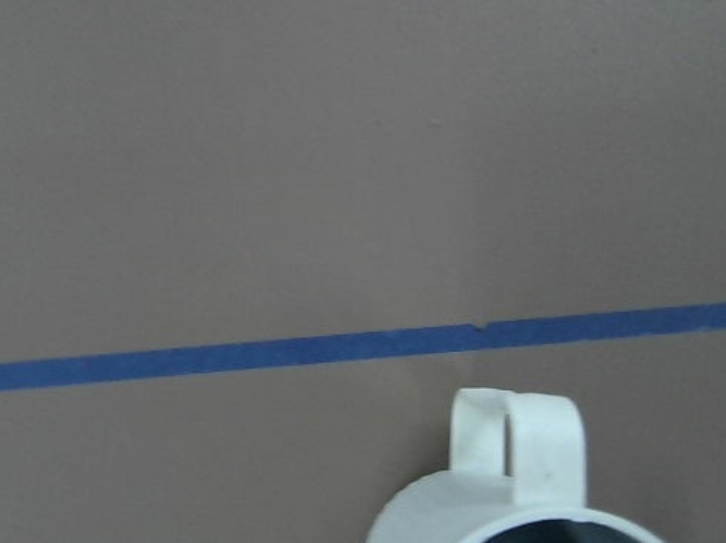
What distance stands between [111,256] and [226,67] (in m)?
0.083

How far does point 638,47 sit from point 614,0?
0.020 metres

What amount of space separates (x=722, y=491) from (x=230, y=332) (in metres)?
0.192

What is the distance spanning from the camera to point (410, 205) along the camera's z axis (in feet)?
0.892

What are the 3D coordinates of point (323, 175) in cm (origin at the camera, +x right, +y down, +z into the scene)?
(-1.5, -3.6, 27.0)

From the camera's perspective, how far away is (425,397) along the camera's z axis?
0.265 m

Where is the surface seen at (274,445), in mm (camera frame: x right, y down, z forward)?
(-32, 64, 259)

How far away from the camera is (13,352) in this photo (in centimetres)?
25.3

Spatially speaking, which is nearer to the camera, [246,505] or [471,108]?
[246,505]

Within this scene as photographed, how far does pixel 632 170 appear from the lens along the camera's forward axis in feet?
0.922

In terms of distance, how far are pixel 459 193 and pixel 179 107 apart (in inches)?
4.31

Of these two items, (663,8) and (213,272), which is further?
(663,8)

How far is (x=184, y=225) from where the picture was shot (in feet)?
0.865

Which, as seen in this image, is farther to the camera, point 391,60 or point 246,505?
point 391,60

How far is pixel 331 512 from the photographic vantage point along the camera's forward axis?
0.258 meters

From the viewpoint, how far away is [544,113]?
0.280 meters

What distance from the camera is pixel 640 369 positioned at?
274mm

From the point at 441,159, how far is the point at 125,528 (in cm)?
17.9

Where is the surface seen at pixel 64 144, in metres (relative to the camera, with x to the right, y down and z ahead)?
(-0.111, -0.047, 0.262)

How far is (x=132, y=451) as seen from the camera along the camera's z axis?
254 mm
